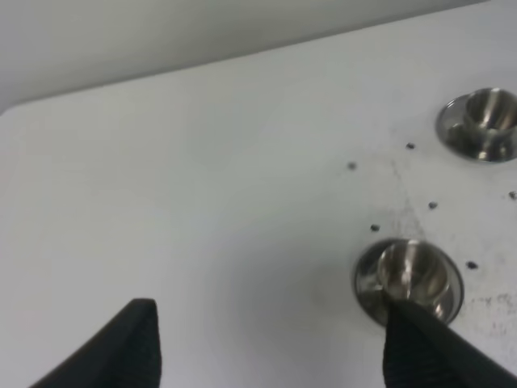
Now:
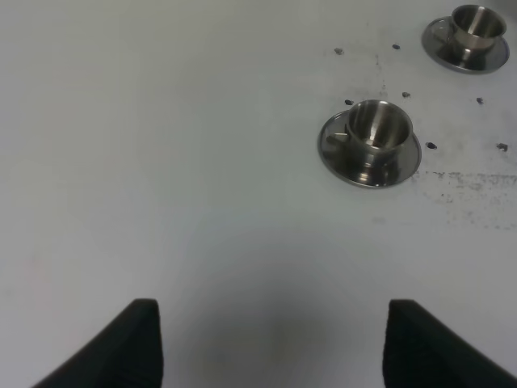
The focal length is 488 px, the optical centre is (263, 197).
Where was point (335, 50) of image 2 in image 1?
[347, 165]
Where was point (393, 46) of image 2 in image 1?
[407, 146]
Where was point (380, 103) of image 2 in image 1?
[410, 242]
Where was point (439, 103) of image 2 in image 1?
[469, 209]
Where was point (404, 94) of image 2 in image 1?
[431, 205]
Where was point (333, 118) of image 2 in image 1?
[363, 255]
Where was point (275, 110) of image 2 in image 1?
[302, 255]
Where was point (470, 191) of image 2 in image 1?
out of view
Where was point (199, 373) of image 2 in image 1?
out of view
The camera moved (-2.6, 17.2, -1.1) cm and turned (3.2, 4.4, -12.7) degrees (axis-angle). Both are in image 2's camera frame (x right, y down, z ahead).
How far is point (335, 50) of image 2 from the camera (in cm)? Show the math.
In image 1: (347, 165)
Lens distortion: small
Without the rotation = (347, 165) rotated by (-3.2, -4.4, 12.7) degrees = (311, 207)
Parallax in y = 207 - 50 = 157 px
Pixels from centre = 207 - 197 = 10 px
Depth = (focal length × move down - pixels from centre × move ahead) / parallax = (488 × 17.2 - 10 × (-1.1)) / 157 = (8393.6 - (-11)) / 157 = 8404.6 / 157 = 53.5 cm
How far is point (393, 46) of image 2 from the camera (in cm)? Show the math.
In image 1: (407, 146)
Lens distortion: small
Without the rotation = (407, 146) rotated by (-3.2, -4.4, 12.7) degrees = (372, 202)
Parallax in y = 202 - 46 = 156 px
Pixels from centre = 202 - 197 = 5 px
Depth = (focal length × move down - pixels from centre × move ahead) / parallax = (488 × 17.2 - 5 × (-1.1)) / 156 = (8393.6 - (-5.5)) / 156 = 8399.1 / 156 = 53.8 cm
